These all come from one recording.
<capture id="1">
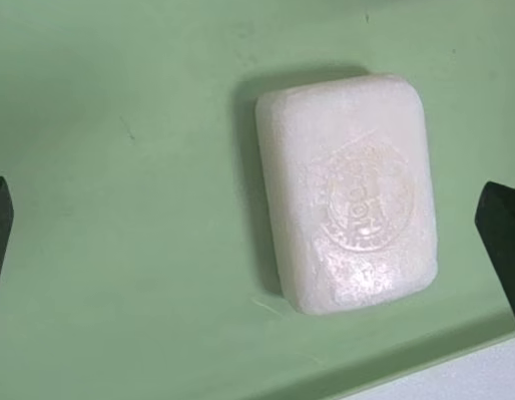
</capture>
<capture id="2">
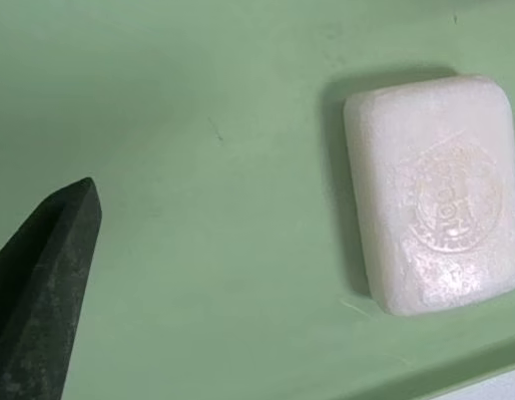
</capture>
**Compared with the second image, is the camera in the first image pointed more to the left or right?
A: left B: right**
B

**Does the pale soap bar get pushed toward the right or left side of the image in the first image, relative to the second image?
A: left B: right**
A

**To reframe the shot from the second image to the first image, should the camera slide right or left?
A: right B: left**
A

